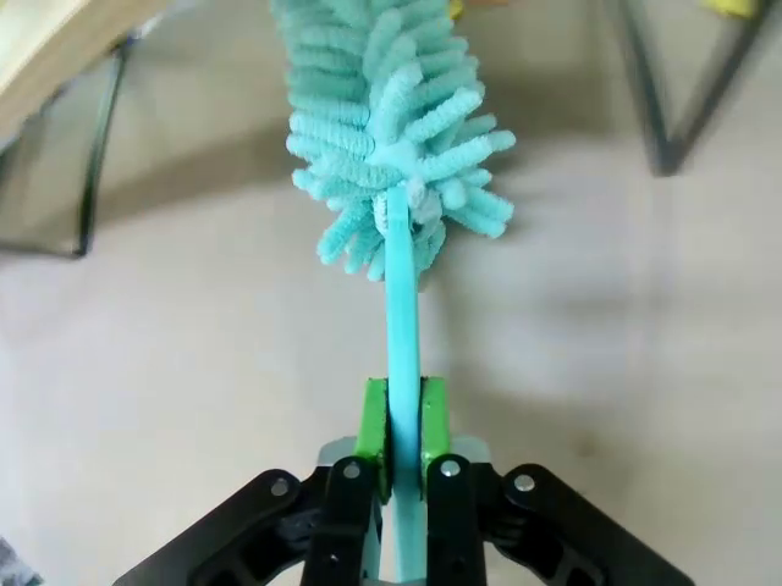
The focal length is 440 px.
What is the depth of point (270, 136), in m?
0.234
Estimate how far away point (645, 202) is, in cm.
16.2
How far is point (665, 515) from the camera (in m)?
0.152
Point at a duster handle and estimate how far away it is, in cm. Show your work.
Location: (403, 331)
Opposite edges: (387, 385), (421, 383)
Size in the image = sqrt((421 - 387)^2 + (385 - 383)^2) = 34 px
Real size: about 1.0 cm
Distance from the camera = focal length * real size / size in the image = 440 * 1.0 / 34 = 12.9 cm
